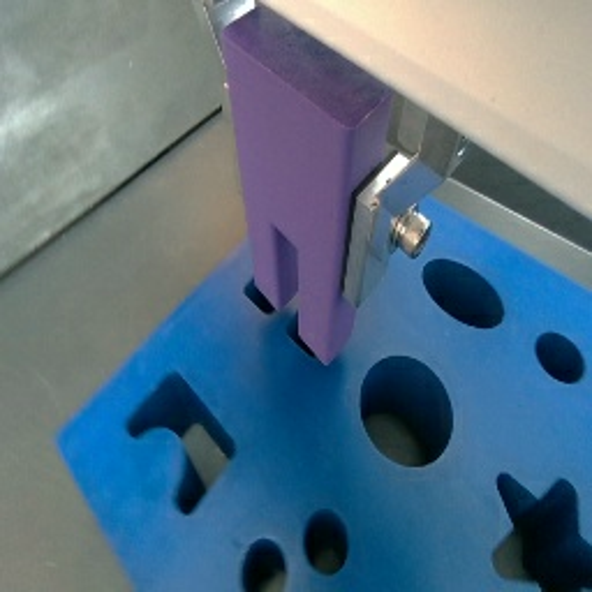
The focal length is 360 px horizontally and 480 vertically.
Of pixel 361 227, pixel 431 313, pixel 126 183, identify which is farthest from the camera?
pixel 126 183

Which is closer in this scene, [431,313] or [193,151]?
[431,313]

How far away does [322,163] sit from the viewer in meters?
0.11

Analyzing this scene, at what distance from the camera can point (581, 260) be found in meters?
0.27

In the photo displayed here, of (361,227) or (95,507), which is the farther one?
(95,507)

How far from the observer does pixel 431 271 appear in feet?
0.72

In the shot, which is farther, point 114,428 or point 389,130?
point 114,428

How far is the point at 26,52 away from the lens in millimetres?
307

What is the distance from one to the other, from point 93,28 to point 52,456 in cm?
28.9

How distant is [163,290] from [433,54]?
249 millimetres

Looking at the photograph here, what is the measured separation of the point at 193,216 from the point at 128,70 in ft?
0.45

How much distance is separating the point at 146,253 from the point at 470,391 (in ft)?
0.81

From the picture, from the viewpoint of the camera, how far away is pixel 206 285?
21.4cm

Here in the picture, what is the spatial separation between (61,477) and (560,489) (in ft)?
0.86

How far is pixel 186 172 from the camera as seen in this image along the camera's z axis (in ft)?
1.14

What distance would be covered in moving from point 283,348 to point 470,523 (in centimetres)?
10.2

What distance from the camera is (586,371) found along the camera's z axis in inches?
6.88

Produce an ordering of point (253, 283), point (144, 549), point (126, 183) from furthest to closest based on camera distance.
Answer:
point (126, 183)
point (253, 283)
point (144, 549)

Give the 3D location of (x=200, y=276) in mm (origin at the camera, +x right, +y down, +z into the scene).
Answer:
(-70, -12, 283)

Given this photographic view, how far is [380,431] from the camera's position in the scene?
213mm

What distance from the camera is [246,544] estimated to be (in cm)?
14.6

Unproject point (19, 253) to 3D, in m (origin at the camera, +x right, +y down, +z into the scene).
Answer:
(-0.223, -0.026, 0.295)

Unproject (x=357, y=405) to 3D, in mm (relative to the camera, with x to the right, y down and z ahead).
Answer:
(33, 40, 173)
